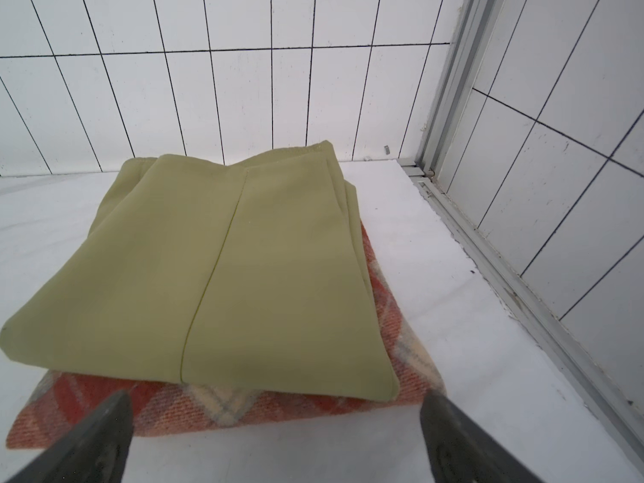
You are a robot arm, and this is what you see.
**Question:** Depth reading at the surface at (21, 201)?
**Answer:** 30.9 centimeters

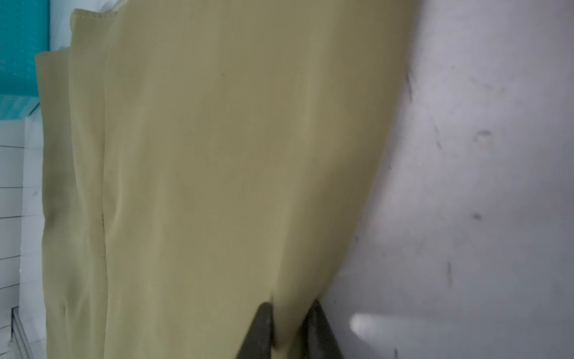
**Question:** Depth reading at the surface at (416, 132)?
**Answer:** 7.5 centimeters

